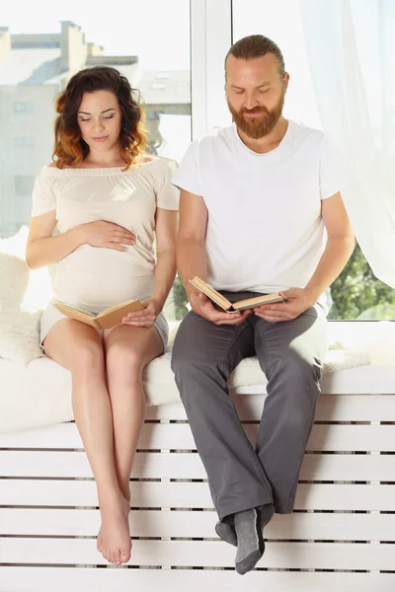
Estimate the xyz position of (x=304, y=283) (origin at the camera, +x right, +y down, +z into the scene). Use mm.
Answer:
(318, -37, 2316)

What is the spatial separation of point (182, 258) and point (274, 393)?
1.77 ft

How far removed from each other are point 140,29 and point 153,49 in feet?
0.29

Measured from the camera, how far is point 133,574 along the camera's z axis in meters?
2.19

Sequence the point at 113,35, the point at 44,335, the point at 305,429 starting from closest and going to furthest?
the point at 305,429, the point at 44,335, the point at 113,35

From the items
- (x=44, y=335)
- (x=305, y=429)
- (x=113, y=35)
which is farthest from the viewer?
(x=113, y=35)

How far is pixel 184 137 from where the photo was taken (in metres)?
2.91

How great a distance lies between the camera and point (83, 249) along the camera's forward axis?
2.39m

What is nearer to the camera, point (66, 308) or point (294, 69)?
point (66, 308)

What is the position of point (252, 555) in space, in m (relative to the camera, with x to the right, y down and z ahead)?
(0.13, 0.60, 1.80)

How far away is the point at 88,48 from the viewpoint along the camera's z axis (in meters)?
2.87

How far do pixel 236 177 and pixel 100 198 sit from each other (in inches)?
17.0

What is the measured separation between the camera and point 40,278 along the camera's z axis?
2.60m

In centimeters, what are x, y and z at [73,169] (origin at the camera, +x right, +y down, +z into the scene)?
(-39, -40, 247)

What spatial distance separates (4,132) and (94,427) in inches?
55.6

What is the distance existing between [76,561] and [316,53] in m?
1.66

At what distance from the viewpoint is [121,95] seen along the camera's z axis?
2422 millimetres

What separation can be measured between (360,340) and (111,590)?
108 centimetres

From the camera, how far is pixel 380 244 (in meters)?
2.40

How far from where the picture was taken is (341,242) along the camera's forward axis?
7.41ft

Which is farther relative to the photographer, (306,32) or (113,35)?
(113,35)

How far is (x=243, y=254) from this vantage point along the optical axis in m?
2.31

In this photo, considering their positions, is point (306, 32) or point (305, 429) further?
point (306, 32)
